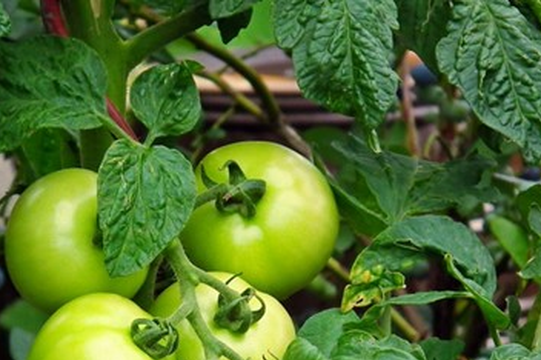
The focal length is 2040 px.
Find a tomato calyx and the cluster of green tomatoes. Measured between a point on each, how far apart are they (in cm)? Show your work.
Tomato calyx: pixel (235, 191), depth ≈ 88.5 cm
Cluster of green tomatoes: pixel (205, 357), depth ≈ 84.6 cm
Offset across the image ≈ 7.3 cm
Depth offset = 88.5 − 84.6 = 3.9 cm
Total distance = √(offset across the image² + depth offset²) = √(7.3² + 3.9²) = 8.3 cm
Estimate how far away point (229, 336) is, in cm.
85.4
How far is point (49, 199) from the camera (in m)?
0.888
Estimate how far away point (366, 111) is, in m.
0.854
